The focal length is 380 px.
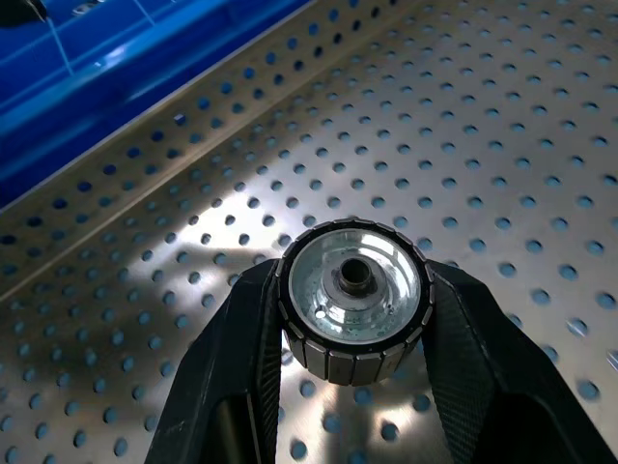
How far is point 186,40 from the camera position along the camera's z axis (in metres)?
0.198

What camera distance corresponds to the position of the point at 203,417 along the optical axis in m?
0.054

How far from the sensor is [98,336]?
7.15 inches

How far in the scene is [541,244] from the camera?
152 mm

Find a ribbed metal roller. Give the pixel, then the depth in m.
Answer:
(352, 300), 0.087 m

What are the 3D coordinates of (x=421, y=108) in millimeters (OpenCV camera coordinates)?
(63, -65, 202)

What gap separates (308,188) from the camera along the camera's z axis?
0.195 meters

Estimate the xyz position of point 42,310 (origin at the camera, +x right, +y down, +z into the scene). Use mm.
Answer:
(-135, 42, 196)

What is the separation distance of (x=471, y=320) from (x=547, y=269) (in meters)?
0.101

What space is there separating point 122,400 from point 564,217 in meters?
0.202

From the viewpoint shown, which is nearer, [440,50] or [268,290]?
[268,290]

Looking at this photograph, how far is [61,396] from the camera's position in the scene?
0.560 ft

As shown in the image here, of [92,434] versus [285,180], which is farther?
[285,180]

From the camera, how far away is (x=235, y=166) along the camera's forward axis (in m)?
0.215

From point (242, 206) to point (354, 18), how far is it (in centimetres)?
13.4

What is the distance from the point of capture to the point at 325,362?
0.085 m

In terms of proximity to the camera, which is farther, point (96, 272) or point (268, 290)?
point (96, 272)
